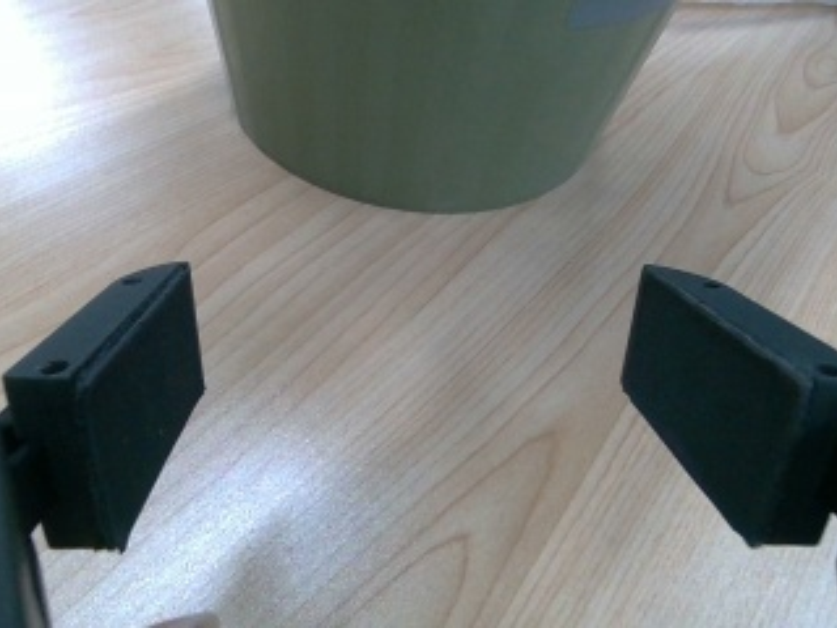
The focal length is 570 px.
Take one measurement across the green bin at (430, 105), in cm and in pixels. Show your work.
Actual span ≈ 14.1 cm
Edges: (236, 105), (615, 105)
Span in the image = 615 − 236 = 379 px
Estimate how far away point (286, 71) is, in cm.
18.0
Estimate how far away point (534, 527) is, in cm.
14.4
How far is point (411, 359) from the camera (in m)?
0.171
